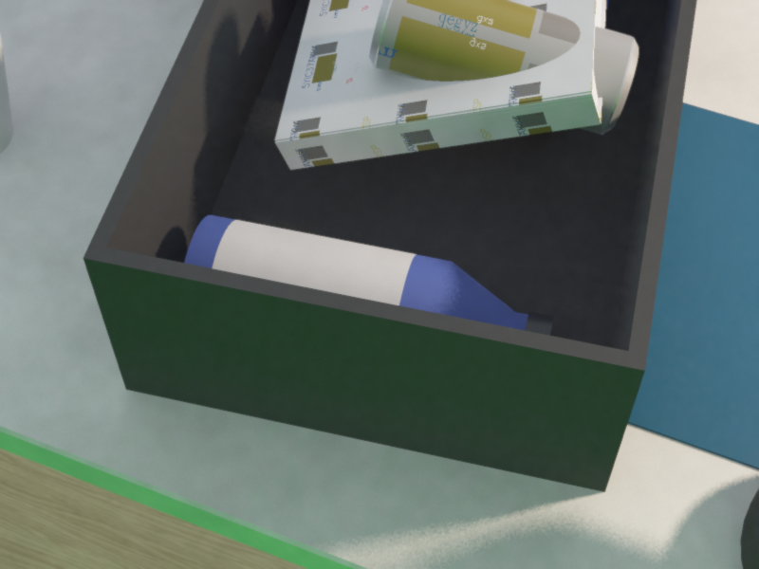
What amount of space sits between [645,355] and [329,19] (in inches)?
11.50

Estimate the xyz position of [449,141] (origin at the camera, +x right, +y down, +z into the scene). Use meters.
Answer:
(0.036, -0.075, 0.659)

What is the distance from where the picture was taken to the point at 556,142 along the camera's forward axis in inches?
30.70

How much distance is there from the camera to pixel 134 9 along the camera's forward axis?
2.801 ft

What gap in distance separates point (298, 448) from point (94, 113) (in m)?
0.275

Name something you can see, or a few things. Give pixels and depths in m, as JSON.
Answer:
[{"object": "can", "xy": [494, 45], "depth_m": 0.642}]

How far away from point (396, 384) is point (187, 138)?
0.181 meters

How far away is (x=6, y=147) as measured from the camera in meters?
0.782

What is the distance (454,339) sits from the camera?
0.565 meters

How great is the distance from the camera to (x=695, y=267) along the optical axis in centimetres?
72.6

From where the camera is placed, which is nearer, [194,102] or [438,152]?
[194,102]

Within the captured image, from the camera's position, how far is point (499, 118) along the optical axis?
0.640m

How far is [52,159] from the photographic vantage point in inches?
30.57

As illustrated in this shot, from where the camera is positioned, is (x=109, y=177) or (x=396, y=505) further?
(x=109, y=177)

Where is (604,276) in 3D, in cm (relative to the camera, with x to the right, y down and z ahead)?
(12.9, -0.5, 72.1)

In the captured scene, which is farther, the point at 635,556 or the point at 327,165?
the point at 327,165

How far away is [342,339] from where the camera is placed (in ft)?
1.926

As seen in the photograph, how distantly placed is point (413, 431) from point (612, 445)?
0.334 feet
